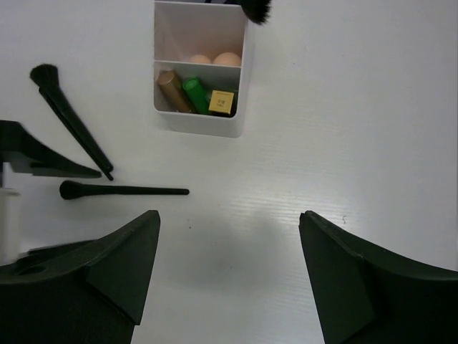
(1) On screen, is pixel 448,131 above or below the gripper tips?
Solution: above
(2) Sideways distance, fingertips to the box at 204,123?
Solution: left: 2.9 centimetres
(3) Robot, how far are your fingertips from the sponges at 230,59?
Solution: 22.4 centimetres
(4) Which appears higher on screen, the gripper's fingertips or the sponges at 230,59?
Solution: the sponges at 230,59
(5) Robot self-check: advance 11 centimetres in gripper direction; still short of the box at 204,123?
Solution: yep
